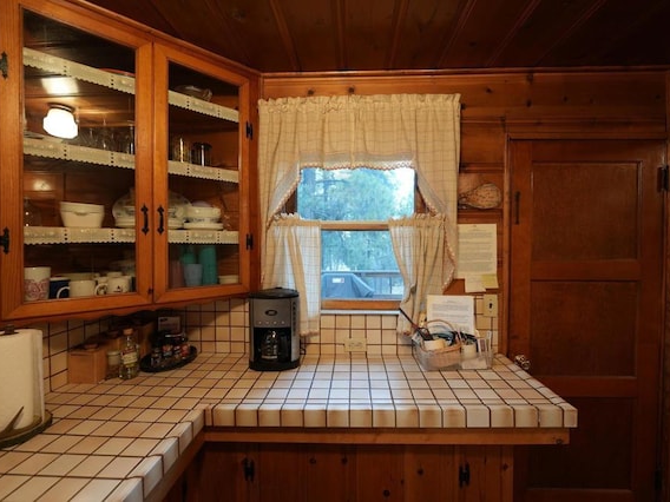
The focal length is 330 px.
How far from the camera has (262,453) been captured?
1223 millimetres

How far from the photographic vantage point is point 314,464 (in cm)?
121

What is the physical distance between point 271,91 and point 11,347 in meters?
1.37

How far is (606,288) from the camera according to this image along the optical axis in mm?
1549

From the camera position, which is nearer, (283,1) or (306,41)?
(283,1)

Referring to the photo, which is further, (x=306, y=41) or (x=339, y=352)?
(x=339, y=352)

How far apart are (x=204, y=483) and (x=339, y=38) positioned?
1.78 metres

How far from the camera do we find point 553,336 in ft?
5.17

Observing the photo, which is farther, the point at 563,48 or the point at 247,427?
the point at 563,48

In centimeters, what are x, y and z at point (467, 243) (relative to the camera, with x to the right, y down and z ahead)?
(64, -4, 157)

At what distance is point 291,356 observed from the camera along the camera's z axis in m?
1.43

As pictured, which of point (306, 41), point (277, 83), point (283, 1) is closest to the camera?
point (283, 1)

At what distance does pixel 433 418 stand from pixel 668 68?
190 cm

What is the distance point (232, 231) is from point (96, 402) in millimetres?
784

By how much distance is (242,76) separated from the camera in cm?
150

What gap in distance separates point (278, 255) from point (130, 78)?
869 mm

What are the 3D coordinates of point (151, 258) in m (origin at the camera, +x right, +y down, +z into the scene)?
(-0.67, 0.03, 1.24)

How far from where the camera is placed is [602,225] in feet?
5.08

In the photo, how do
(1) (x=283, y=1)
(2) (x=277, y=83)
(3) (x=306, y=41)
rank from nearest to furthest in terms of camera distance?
1. (1) (x=283, y=1)
2. (3) (x=306, y=41)
3. (2) (x=277, y=83)

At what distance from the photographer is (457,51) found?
1.40 m

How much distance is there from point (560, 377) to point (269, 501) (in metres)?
1.41

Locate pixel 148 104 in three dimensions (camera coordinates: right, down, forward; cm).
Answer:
(-68, -54, 123)

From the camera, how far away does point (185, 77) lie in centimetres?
136
